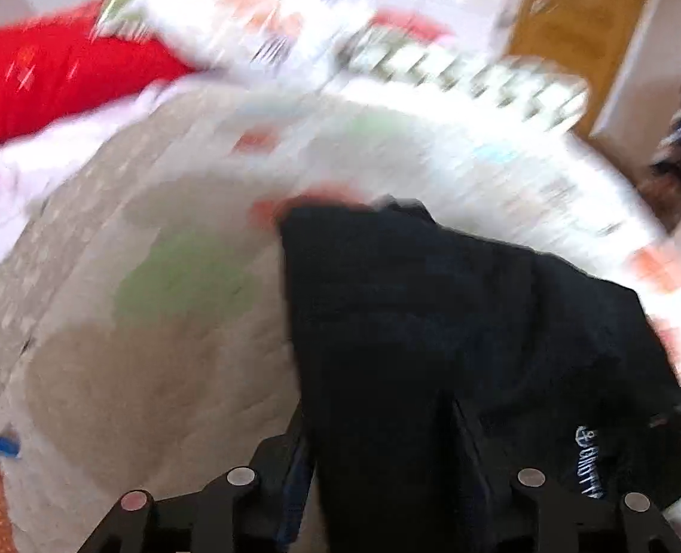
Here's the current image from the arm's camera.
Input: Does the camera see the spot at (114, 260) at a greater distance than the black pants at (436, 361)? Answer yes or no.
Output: Yes.
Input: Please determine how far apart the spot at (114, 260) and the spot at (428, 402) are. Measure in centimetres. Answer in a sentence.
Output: Between the spot at (114, 260) and the spot at (428, 402), the distance is 23.0 cm.
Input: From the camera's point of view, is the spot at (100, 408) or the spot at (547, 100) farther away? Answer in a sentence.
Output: Given the spot at (547, 100) and the spot at (100, 408), the farther one from the lens is the spot at (547, 100).
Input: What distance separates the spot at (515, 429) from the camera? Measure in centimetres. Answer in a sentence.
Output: Measured from the camera, the spot at (515, 429) is 12.5 cm away.
